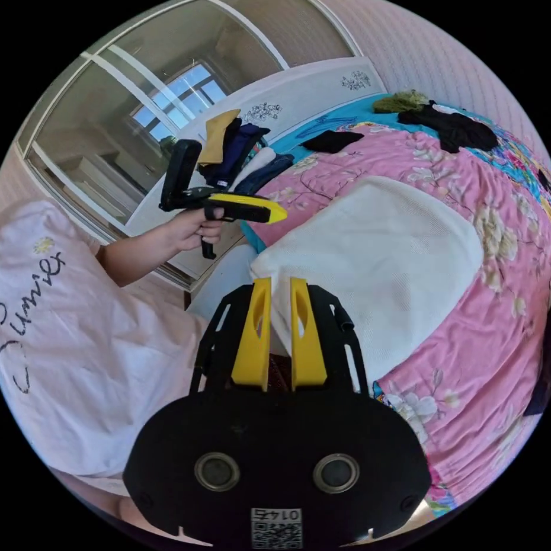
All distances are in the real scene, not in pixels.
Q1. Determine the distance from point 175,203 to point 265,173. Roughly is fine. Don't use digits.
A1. seventy centimetres

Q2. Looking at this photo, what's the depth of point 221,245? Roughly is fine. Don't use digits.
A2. one hundred seventy-four centimetres

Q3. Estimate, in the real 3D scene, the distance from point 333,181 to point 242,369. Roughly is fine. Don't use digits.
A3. sixty-four centimetres

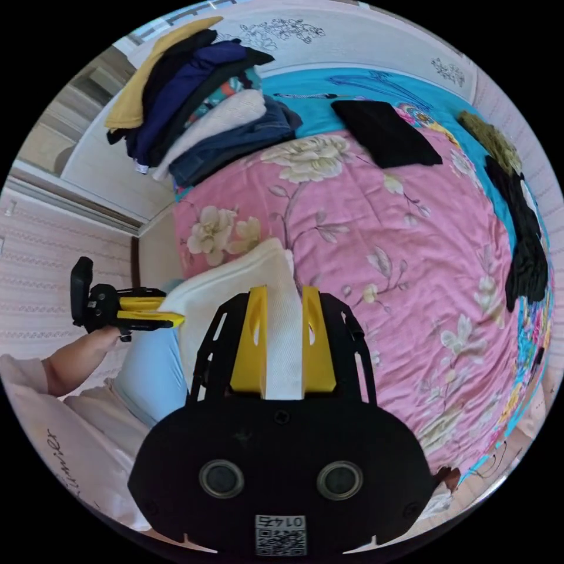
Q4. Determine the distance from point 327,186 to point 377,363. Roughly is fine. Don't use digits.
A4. thirty-six centimetres

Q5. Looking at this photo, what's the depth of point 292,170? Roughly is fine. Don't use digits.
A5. thirty-one centimetres

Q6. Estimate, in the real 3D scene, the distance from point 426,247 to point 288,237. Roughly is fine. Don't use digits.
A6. twenty-eight centimetres

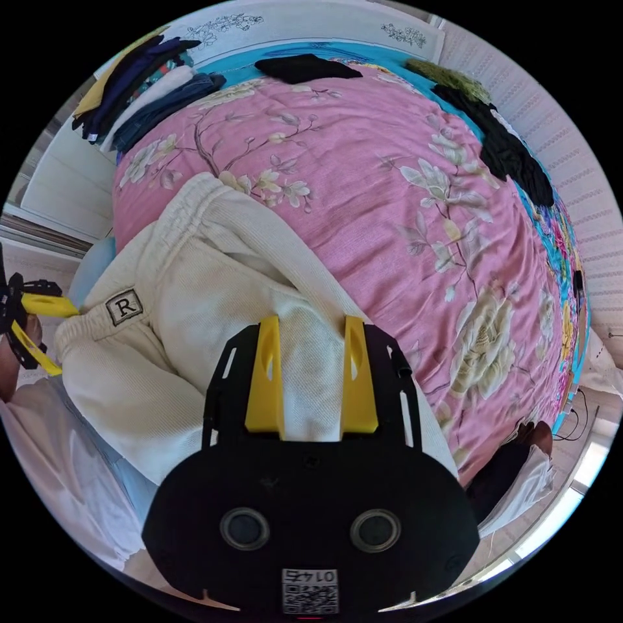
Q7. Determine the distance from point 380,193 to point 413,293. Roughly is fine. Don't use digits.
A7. fifteen centimetres

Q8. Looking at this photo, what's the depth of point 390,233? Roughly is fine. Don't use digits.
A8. twenty-two centimetres

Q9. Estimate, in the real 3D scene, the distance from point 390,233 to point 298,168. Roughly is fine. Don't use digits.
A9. sixteen centimetres

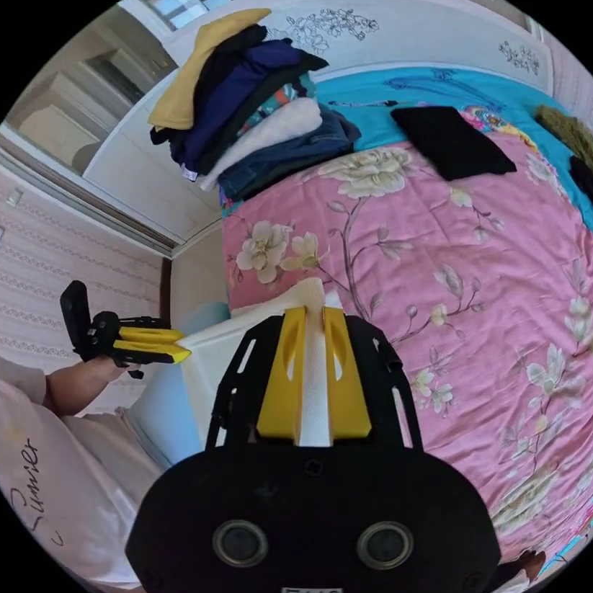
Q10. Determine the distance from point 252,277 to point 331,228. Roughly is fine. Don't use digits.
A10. eighteen centimetres

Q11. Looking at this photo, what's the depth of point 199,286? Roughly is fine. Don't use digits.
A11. one hundred forty-two centimetres

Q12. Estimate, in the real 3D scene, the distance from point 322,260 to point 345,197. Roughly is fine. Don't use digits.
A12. fourteen centimetres

